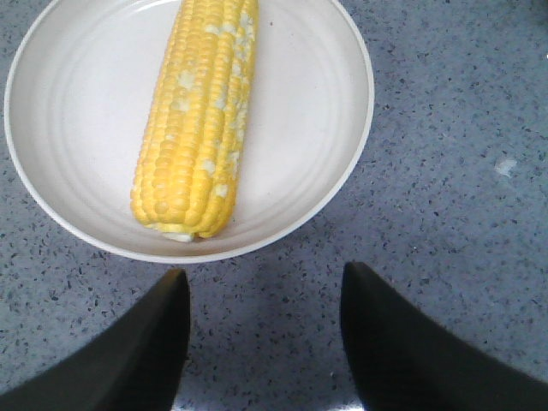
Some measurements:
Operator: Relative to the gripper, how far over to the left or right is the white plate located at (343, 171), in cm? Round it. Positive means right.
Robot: +4
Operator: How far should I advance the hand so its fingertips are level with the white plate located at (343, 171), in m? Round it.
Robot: 0.09
